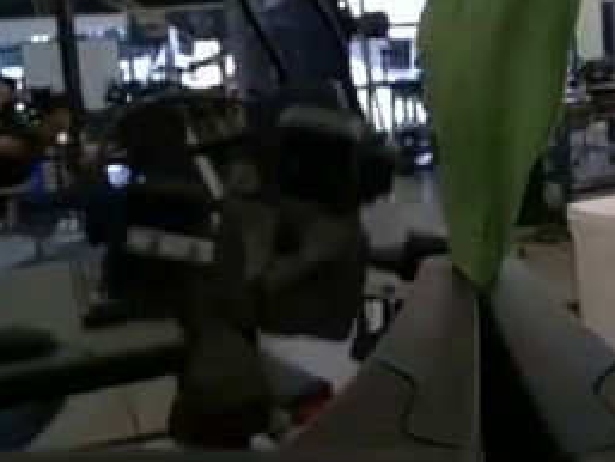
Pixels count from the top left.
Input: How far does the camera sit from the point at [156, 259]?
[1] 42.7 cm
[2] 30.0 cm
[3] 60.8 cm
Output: [1] 42.7 cm
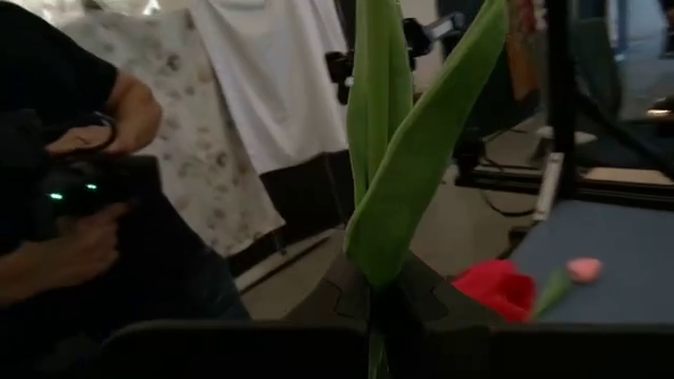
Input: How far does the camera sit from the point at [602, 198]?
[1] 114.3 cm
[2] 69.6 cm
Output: [2] 69.6 cm
